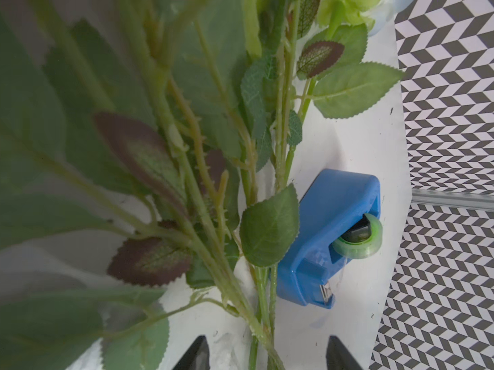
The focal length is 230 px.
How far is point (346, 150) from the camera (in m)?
0.259
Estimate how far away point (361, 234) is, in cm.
17.9
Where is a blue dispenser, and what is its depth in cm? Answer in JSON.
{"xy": [342, 195], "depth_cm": 18.4}
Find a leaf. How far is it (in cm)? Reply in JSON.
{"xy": [355, 86], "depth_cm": 14.7}
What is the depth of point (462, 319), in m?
0.550
